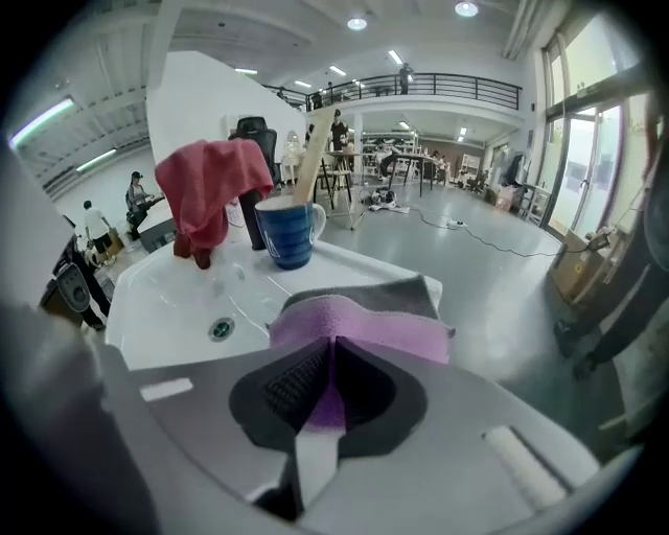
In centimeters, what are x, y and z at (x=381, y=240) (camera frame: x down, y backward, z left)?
(-17.0, -133.8, -41.4)

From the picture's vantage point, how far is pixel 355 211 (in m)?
1.95

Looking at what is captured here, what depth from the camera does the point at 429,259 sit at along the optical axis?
42.85 inches

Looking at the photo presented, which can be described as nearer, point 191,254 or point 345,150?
point 191,254

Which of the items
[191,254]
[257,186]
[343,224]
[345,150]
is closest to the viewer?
[257,186]

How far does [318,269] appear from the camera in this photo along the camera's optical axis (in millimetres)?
221

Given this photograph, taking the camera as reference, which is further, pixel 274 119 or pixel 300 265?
pixel 274 119

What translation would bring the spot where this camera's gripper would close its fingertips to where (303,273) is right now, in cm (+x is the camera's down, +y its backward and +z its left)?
(-3.5, -11.1, 3.5)

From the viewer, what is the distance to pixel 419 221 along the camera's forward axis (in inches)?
67.47

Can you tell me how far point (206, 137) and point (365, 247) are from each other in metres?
3.66

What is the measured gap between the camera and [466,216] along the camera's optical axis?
6.215 feet

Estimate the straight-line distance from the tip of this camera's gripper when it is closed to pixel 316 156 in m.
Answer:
0.20

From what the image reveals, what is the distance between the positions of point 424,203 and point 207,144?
290.7cm

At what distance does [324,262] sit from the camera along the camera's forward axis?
0.23 meters

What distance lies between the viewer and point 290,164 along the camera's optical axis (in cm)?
386.3

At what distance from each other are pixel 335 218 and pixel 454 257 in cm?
125.1

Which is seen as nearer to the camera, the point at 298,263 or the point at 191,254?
the point at 298,263

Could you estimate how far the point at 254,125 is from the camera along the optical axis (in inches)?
48.43

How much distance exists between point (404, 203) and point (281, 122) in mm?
3765

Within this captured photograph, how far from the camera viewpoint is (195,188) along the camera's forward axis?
153mm

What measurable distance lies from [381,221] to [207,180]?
1721 mm

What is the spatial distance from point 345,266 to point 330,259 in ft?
0.09

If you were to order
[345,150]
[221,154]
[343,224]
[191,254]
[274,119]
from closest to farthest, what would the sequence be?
[221,154], [191,254], [345,150], [343,224], [274,119]

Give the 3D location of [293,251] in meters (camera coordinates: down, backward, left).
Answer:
(-0.012, -0.208, 0.054)

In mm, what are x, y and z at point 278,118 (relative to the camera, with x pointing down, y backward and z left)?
(-3628, -3103, 1403)

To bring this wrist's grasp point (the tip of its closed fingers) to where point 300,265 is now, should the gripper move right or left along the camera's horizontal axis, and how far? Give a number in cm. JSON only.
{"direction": "left", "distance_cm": 4.1}
